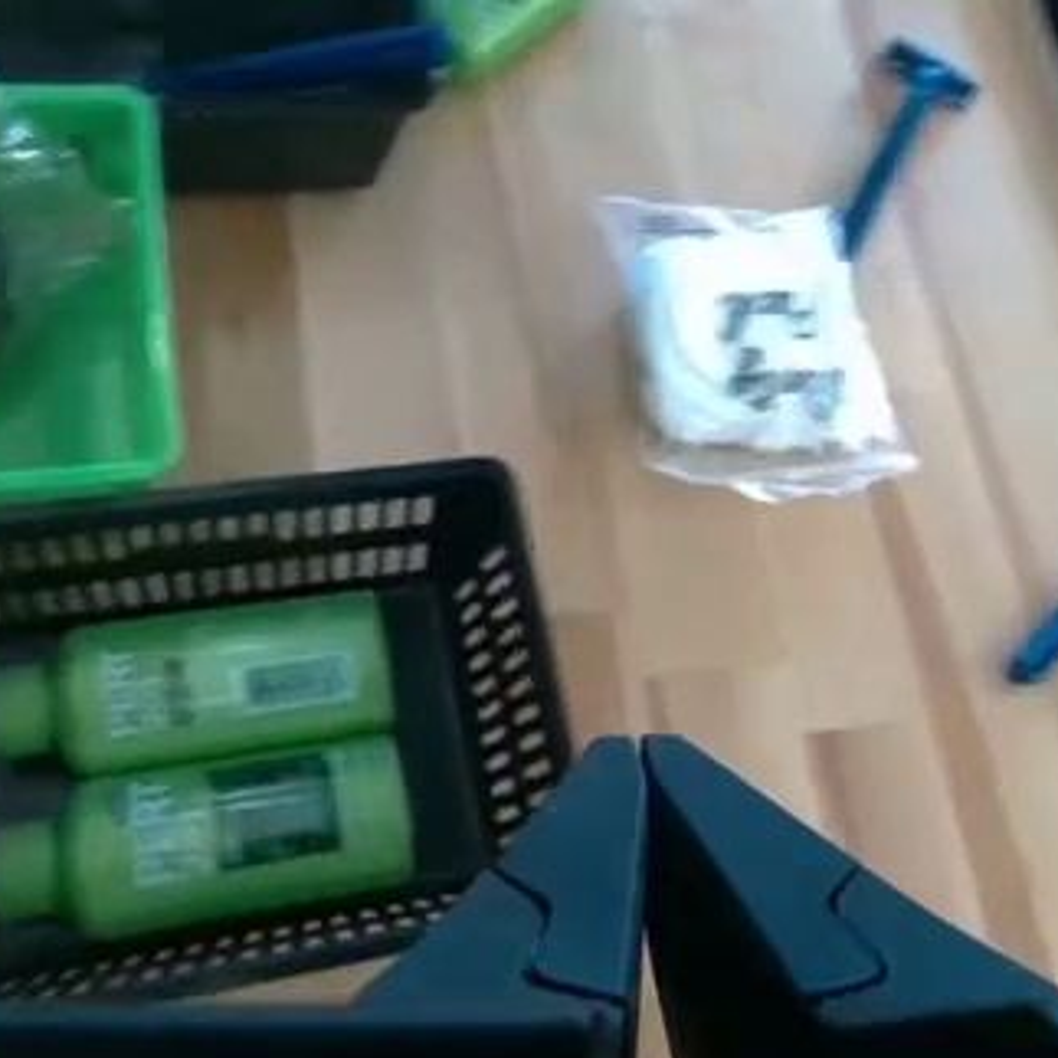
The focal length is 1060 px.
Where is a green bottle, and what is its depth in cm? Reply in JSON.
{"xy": [257, 833], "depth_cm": 25.2}
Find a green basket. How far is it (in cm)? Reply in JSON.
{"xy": [60, 427], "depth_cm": 29.7}
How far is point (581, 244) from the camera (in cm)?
35.9
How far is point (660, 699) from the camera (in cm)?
31.2
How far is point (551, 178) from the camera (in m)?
0.36
